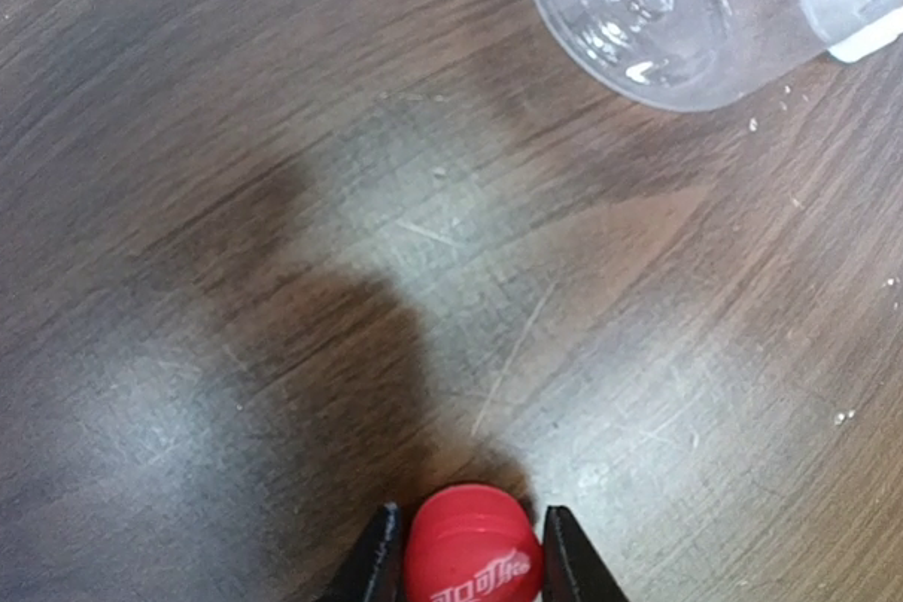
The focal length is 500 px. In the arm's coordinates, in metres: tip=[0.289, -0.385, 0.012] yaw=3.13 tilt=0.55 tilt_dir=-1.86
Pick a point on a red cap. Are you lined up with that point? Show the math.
Red cap: at (473, 553)
Going straight down, the gripper lands at: (473, 529)
Error right in the picture ≈ -0.002 m
Error up in the picture ≈ 0.001 m
Picture right, in the arm's axes = (cos(yaw), sin(yaw)) = (cos(3.13), sin(3.13)) = (-1.000, 0.012)
Picture up, in the arm's axes = (-sin(yaw), cos(yaw)) = (-0.012, -1.000)
Move = error right · picture right + error up · picture up = -0.002 · (-1.000, 0.012) + 0.001 · (-0.012, -1.000) = (0.002, -0.001) m
Goal = tip + move = (0.289, -0.385) + (0.002, -0.001) = (0.291, -0.386) m
Distance to move = √(0.002² + (-0.001)²) = 0.002 m
Lined up (within 0.02 m)? 0.002 < 0.02, so yes
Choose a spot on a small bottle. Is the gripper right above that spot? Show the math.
Small bottle: at (687, 0)
Going straight down, the gripper lands at: (473, 529)
Error right in the picture ≈ 0.060 m
Error up in the picture ≈ 0.130 m
Picture right, in the arm's axes = (cos(yaw), sin(yaw)) = (cos(3.13), sin(3.13)) = (-1.000, 0.012)
Picture up, in the arm's axes = (-sin(yaw), cos(yaw)) = (-0.012, -1.000)
Move = error right · picture right + error up · picture up = 0.060 · (-1.000, 0.012) + 0.130 · (-0.012, -1.000) = (-0.062, -0.129) m
Goal = tip + move = (0.289, -0.385) + (-0.062, -0.129) = (0.227, -0.514) m
Distance to move = √((-0.062)² + (-0.129)²) = 0.143 m
Lined up (within 0.02 m)? 0.143 ≥ 0.02, so no
